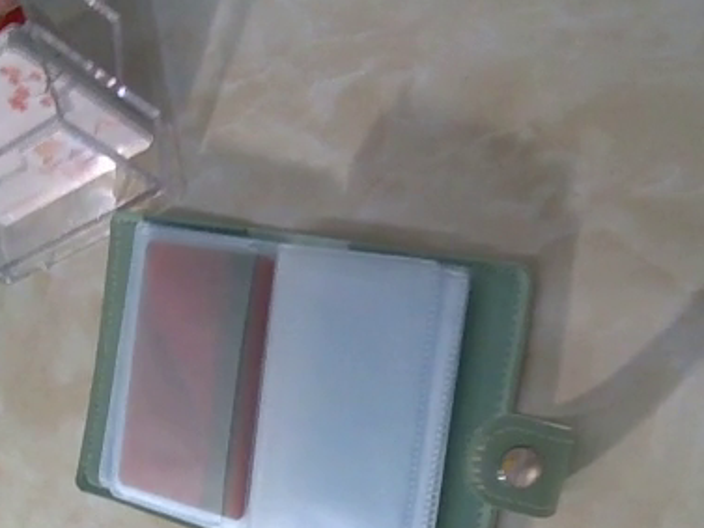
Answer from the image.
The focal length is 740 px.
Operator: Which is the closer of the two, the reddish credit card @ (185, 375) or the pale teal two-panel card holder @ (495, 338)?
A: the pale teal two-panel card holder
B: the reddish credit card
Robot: A
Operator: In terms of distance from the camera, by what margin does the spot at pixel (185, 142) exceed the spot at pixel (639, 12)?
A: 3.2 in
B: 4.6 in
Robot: A
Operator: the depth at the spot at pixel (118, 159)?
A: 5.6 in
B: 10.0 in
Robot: B
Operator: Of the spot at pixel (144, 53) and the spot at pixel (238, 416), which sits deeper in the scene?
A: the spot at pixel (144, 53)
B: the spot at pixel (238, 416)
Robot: A
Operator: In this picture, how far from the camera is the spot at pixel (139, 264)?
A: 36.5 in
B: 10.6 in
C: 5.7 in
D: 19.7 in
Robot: B
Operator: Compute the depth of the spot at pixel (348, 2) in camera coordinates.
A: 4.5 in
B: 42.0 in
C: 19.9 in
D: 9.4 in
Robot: D
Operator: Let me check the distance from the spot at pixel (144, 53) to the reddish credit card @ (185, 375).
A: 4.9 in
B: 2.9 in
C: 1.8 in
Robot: A
